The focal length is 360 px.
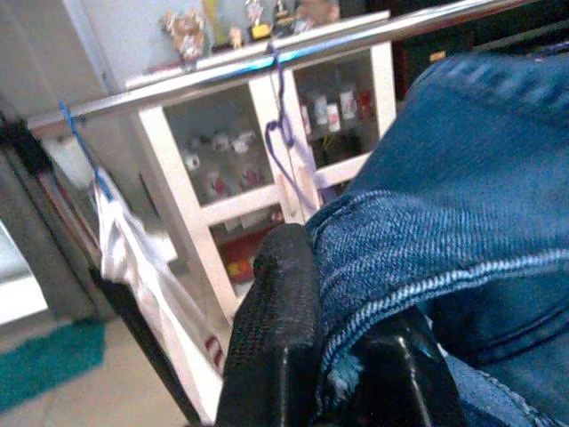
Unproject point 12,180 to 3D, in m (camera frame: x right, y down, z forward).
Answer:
(-0.826, -0.101, 1.080)

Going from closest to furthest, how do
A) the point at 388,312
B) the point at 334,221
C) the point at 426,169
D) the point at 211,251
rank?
the point at 388,312 → the point at 334,221 → the point at 426,169 → the point at 211,251

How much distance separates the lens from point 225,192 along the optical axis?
1.167 meters

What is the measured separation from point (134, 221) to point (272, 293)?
38.8 cm

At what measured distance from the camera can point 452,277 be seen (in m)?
0.060

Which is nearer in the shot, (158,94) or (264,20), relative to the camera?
(158,94)

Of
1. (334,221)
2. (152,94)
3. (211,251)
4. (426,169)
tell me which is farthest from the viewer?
(211,251)

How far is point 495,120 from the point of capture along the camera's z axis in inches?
4.35

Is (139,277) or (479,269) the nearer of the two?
(479,269)

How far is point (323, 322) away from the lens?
0.196ft

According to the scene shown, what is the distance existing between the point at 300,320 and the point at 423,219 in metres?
0.034

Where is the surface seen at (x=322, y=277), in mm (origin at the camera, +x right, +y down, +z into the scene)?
(7, 12, 69)

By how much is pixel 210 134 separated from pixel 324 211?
3.384 feet

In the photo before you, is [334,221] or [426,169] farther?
[426,169]

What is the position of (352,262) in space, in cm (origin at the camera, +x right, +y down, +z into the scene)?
(1.3, 0.9, 6.9)

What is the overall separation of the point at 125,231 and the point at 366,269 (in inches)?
14.98

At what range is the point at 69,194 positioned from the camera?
383 millimetres

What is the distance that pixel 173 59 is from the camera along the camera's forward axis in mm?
1212

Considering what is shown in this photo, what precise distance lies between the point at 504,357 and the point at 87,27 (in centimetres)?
136.8

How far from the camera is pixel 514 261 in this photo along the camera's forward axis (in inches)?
2.44

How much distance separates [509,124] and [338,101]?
107.3 centimetres

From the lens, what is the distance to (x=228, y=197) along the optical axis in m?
1.111

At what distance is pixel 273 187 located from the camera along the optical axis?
109.7 cm
